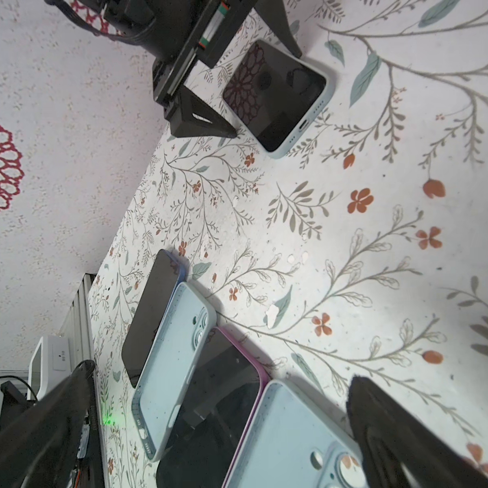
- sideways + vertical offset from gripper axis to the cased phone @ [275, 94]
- right: 5.7 centimetres / up: 8.4 centimetres
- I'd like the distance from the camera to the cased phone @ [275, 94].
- 26.4 centimetres
